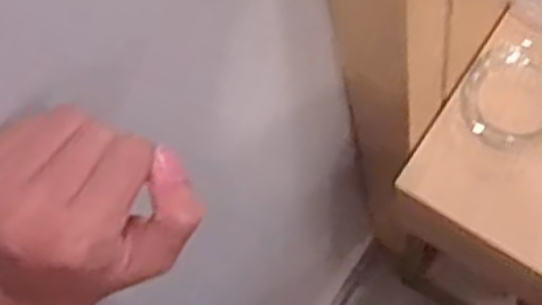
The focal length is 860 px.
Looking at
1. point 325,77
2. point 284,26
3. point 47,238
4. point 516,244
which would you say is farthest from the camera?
point 516,244

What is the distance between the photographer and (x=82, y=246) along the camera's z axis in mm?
349

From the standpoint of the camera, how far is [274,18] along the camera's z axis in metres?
0.552

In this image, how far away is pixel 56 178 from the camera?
363 millimetres

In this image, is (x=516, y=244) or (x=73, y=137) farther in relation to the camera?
(x=516, y=244)

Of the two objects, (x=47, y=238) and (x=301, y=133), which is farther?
(x=301, y=133)

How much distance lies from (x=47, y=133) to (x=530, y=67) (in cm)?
56.4

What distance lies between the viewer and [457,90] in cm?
83.0

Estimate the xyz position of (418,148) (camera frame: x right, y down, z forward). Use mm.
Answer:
(143, -4, 827)

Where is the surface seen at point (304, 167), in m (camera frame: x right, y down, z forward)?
(0.032, 0.014, 0.789)

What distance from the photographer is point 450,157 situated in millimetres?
821

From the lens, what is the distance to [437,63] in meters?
0.725

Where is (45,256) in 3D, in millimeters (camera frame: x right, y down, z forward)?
(-84, 39, 350)

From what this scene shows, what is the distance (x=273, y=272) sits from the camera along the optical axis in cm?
92.2

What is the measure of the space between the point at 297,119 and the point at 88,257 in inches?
14.31

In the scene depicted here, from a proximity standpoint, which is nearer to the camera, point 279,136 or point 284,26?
point 284,26

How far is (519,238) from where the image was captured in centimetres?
79.3

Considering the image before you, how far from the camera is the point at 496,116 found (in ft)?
2.684

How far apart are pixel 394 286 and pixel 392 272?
0.022 metres

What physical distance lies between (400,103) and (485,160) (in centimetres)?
15.9

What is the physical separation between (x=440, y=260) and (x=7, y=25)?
3.448ft

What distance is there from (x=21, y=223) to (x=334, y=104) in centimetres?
42.3

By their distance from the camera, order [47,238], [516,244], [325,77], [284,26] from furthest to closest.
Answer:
[516,244], [325,77], [284,26], [47,238]
